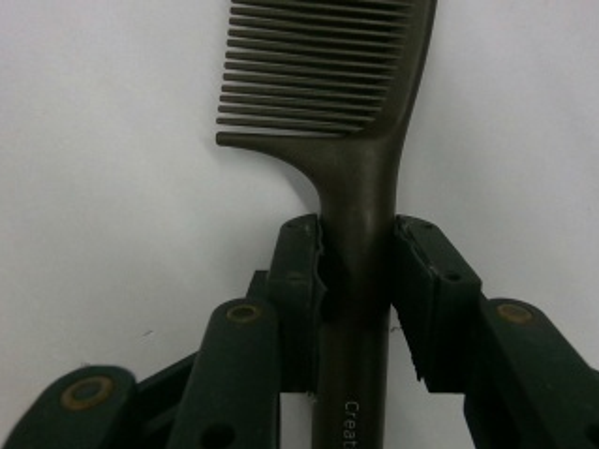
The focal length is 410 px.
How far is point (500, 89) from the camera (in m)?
0.12
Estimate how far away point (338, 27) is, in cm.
8.6
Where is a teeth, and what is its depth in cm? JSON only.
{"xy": [320, 64], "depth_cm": 8.6}
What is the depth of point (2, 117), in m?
0.10
